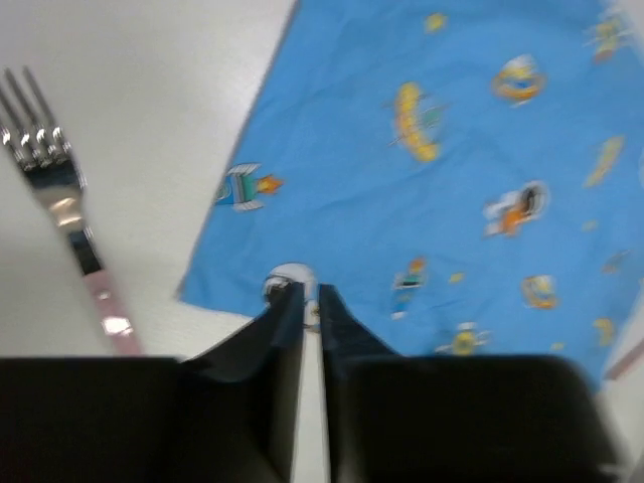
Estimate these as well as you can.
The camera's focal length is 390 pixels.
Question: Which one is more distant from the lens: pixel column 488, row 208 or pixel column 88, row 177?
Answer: Pixel column 488, row 208

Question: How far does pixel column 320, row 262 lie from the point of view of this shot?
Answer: 10.6 inches

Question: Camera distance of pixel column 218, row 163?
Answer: 8.9 inches

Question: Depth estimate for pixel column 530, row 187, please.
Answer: 13.8 inches

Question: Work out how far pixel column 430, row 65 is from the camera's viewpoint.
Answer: 10.7 inches

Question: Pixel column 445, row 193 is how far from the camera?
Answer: 11.9 inches

